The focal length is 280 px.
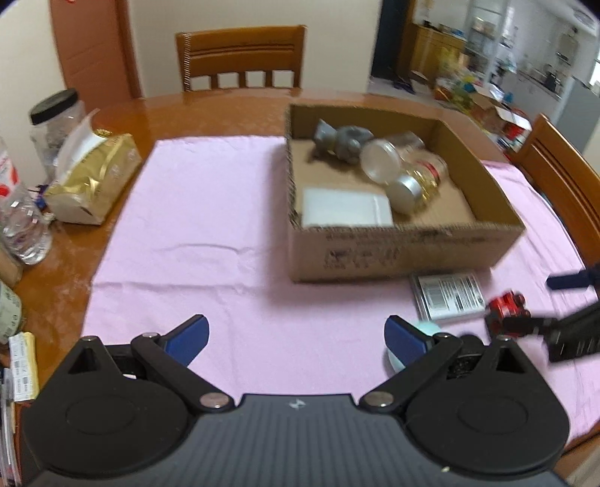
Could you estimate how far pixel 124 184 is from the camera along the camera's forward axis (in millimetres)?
326

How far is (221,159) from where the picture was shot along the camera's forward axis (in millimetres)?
371

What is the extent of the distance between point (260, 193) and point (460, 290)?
0.831 feet

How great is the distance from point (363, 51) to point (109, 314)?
2177mm

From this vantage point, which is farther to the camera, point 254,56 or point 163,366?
point 254,56

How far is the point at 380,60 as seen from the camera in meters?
3.078

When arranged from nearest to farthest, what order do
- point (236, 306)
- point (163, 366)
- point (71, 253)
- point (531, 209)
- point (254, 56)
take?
point (163, 366)
point (236, 306)
point (71, 253)
point (531, 209)
point (254, 56)

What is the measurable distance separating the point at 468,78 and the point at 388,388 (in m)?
4.054

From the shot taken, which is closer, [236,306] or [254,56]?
[236,306]

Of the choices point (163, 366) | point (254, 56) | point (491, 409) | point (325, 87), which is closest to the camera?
point (491, 409)

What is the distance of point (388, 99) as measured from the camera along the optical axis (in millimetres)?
581

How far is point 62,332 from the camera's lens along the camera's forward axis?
20.3cm

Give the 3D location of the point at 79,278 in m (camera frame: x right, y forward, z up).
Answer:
(-0.244, 0.243, -0.029)

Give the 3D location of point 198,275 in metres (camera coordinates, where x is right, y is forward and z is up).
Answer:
(-0.095, 0.257, -0.023)

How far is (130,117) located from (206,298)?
0.486 m

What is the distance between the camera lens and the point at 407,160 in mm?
311

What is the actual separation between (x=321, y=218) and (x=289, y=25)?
6.355ft

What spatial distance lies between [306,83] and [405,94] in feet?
5.175

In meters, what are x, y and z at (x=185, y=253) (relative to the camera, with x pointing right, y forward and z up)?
(-0.114, 0.271, -0.001)

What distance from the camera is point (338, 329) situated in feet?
0.769

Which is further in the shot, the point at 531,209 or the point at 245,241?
the point at 531,209

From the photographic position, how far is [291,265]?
24.1 cm

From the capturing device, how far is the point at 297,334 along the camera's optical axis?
230 millimetres
